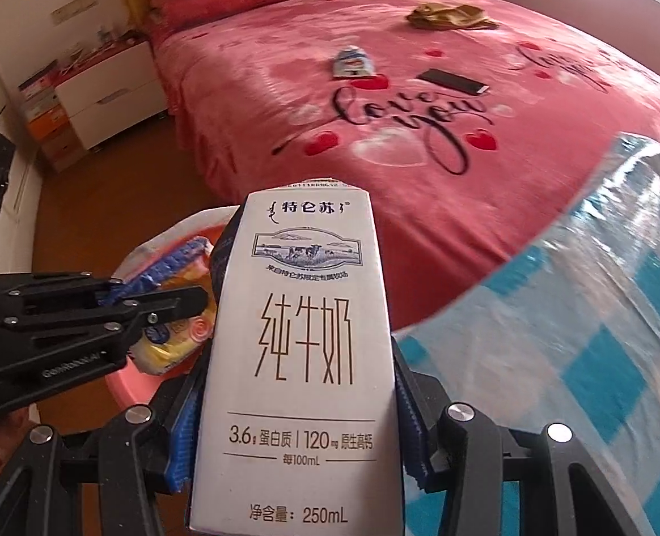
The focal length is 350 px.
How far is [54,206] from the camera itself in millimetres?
1257

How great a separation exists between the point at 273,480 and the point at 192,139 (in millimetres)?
1055

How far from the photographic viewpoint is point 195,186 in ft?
3.964

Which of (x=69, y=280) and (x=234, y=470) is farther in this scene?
(x=69, y=280)

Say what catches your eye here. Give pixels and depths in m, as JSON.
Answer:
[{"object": "bin", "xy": [126, 387], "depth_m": 0.237}, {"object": "wrapper", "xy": [170, 330], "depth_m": 0.181}]

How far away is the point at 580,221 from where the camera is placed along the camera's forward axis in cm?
21.7

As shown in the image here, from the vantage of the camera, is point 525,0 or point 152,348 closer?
point 152,348

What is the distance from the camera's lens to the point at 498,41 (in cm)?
77.1

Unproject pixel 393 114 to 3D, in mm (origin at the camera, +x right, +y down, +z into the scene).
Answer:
(105, -244, 515)

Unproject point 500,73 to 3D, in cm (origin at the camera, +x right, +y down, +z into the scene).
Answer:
(39.0, -42.5, 62.4)

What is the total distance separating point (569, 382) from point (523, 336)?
4.1 cm

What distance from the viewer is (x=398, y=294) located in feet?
1.155

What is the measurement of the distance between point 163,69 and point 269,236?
1443mm

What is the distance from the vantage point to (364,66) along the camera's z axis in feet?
2.089

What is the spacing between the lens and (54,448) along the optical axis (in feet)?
0.175

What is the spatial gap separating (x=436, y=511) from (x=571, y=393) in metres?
0.098

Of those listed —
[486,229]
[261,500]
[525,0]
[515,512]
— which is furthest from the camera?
[525,0]

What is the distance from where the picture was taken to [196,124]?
2.841 feet
